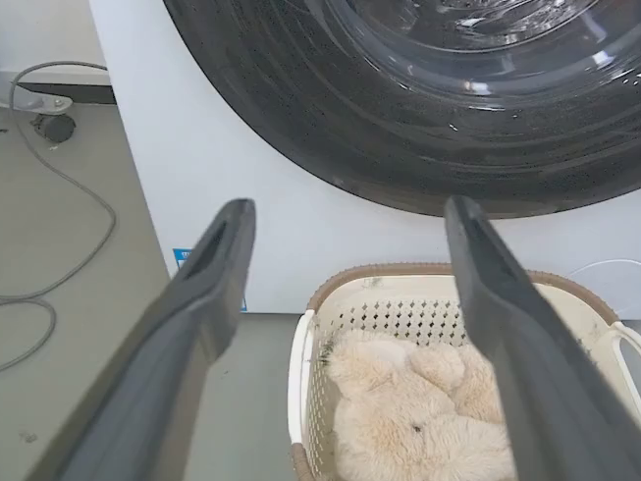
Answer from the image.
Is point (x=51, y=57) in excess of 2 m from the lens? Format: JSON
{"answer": false}

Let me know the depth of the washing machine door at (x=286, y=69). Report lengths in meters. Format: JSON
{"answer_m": 0.346}

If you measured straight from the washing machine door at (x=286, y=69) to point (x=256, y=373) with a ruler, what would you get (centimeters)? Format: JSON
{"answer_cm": 38.4}

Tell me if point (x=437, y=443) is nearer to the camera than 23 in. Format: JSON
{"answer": true}

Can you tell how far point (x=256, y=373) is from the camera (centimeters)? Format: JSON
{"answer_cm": 60.1}

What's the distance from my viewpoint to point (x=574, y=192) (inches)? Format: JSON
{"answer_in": 15.8}

